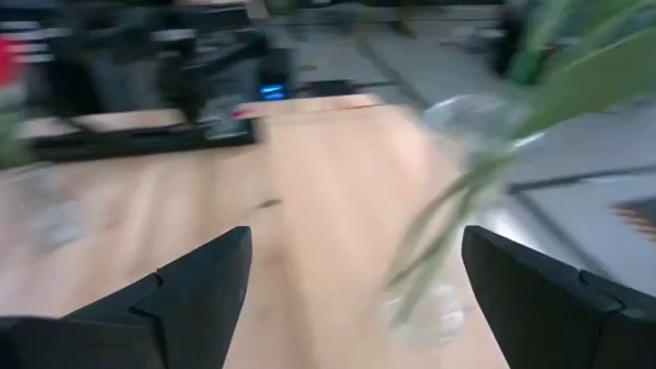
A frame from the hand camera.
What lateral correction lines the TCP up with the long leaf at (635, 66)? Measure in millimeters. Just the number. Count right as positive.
78
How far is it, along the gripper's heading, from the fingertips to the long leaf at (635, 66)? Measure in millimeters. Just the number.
13
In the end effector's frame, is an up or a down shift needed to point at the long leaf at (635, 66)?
up
